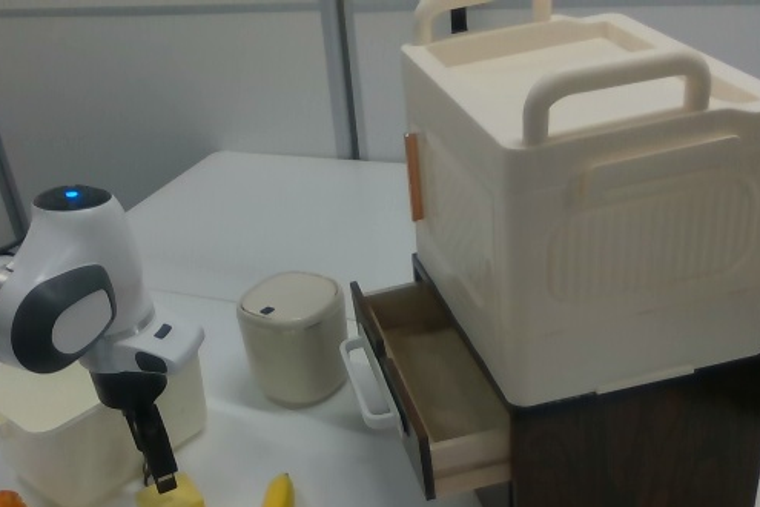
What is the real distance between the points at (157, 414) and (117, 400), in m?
0.06
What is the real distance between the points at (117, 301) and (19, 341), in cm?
11.6
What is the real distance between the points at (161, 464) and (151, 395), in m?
0.08
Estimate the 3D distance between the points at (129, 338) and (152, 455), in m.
0.13
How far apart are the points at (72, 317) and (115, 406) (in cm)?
17.2
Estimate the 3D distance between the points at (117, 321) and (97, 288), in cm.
7.0
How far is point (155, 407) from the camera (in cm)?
99.7
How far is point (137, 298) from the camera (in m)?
0.90
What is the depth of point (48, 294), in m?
0.79
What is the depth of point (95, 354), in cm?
90.8
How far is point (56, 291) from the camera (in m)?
0.80
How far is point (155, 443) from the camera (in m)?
0.95
